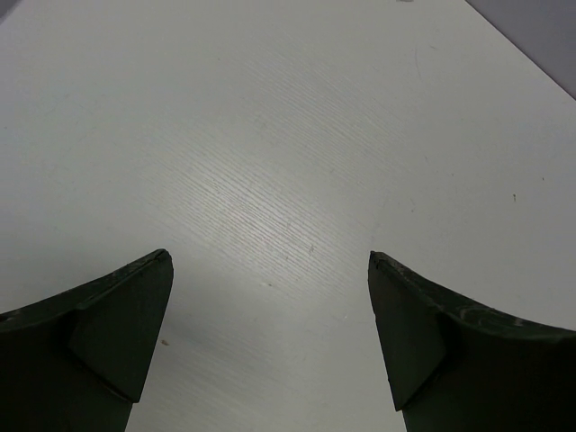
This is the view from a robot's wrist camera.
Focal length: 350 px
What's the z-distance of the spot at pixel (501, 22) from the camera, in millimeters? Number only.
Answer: 415
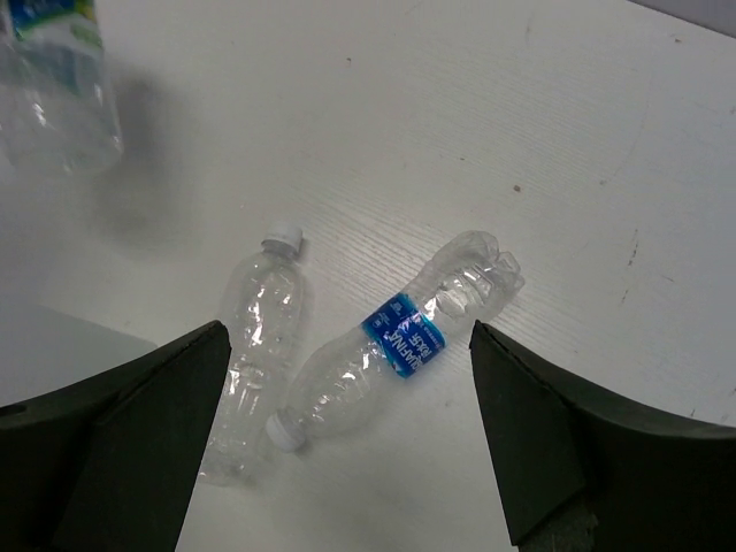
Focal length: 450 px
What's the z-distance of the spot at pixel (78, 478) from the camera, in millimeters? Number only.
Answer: 74
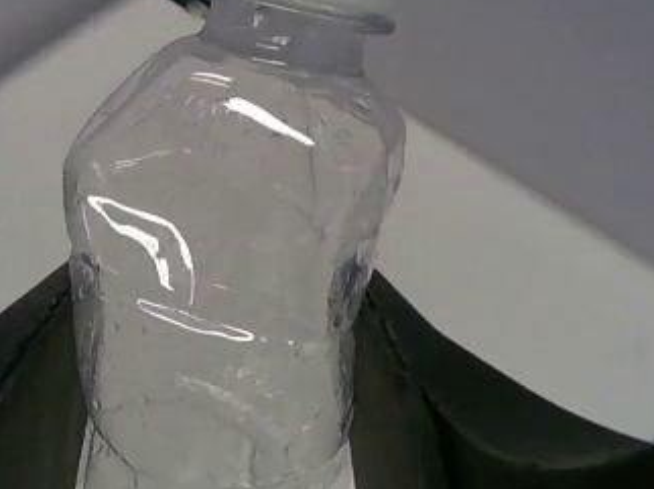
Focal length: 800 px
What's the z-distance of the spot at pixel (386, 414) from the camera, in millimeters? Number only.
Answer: 92
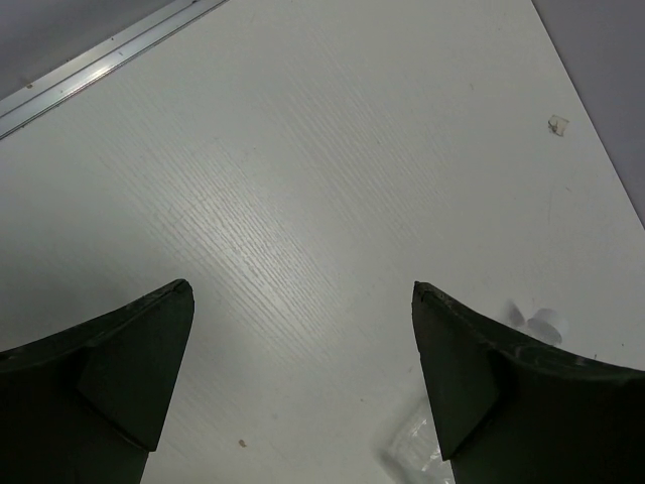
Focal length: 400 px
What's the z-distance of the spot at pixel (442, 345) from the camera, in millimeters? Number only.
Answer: 114
